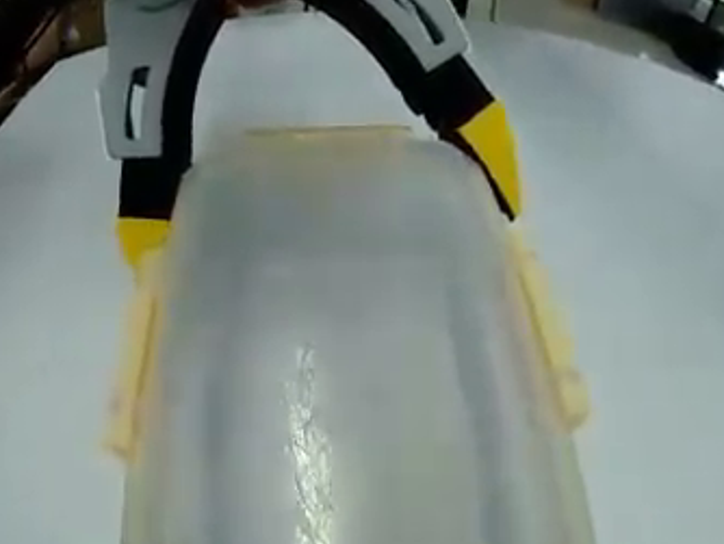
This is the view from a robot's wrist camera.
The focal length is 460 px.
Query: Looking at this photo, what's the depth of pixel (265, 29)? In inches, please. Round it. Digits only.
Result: 18
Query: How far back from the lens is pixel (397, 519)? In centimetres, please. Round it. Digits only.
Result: 8
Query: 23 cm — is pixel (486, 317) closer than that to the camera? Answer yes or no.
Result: yes
